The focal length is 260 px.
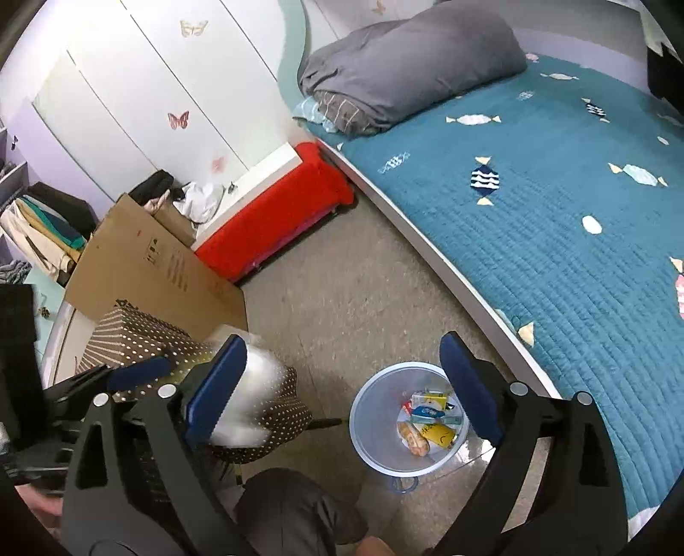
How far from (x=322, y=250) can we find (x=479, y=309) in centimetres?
91.9

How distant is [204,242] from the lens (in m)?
1.145

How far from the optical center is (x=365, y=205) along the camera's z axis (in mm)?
1285

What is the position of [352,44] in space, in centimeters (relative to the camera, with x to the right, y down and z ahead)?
(4.3, -96.2, 85.8)

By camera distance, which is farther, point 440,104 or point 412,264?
point 412,264

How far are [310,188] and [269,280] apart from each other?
50.3 centimetres

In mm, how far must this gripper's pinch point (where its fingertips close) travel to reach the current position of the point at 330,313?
903

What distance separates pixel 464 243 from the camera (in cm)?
42.1

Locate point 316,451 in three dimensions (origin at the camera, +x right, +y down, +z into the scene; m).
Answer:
(-0.089, 0.620, 0.708)

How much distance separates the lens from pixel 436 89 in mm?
688

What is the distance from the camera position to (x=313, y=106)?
107.0cm

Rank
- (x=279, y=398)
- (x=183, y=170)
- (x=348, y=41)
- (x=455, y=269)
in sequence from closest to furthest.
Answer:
(x=279, y=398) < (x=455, y=269) < (x=348, y=41) < (x=183, y=170)

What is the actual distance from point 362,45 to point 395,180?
2.356 ft

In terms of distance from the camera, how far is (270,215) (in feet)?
3.852

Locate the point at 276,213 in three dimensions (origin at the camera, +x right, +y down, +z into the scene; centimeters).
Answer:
(-30.7, -23.5, 117.9)

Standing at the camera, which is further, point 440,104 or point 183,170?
point 183,170

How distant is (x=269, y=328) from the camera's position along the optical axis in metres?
1.118

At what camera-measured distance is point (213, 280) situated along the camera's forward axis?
116.0 cm

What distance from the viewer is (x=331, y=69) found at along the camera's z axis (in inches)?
30.49

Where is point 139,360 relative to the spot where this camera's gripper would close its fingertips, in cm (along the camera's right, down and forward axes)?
(-23.2, 7.3, 8.8)

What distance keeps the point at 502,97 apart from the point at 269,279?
1298mm

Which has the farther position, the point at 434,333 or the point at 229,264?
the point at 229,264

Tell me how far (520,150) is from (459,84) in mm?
420

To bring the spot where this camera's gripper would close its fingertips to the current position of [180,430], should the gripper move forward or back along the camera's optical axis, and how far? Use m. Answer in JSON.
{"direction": "back", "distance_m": 0.076}

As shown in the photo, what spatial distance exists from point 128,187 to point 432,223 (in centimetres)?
155.3

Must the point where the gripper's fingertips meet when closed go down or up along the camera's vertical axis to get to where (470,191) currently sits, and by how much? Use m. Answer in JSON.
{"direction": "up", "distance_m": 0.183}

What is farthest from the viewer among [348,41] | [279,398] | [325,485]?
[348,41]
